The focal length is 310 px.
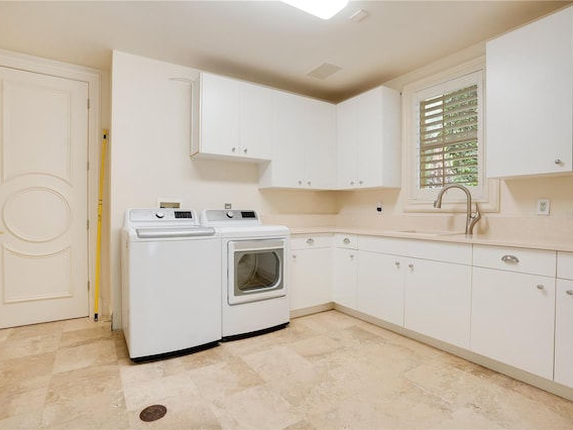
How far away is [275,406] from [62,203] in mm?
2802

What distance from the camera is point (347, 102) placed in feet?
12.2

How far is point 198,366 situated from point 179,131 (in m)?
2.17

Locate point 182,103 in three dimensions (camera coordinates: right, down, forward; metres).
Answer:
(-1.05, -1.12, 3.14)

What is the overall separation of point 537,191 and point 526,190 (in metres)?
0.07

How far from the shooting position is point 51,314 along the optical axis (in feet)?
9.95

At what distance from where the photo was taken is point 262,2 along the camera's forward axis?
86.5 inches

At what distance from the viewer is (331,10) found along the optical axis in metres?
2.08

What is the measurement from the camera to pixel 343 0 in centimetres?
198

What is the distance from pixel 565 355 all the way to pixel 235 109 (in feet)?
10.1

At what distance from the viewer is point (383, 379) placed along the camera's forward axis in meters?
2.04

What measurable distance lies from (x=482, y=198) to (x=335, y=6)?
1955mm

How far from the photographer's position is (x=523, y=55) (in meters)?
2.20

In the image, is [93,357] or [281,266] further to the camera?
[281,266]

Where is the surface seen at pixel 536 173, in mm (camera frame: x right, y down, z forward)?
(1682, -282, 2160)

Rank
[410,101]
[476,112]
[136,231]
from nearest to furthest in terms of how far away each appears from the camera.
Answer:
[136,231], [476,112], [410,101]

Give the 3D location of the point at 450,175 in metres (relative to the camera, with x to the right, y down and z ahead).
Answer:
(1.55, -0.38, 3.02)

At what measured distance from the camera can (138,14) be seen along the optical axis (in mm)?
2315

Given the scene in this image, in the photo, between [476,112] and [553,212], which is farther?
[476,112]

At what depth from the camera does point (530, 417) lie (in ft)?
5.54

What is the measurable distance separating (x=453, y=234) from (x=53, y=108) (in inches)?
153

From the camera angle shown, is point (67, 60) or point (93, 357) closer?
point (93, 357)

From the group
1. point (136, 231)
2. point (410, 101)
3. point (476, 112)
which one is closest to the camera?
point (136, 231)
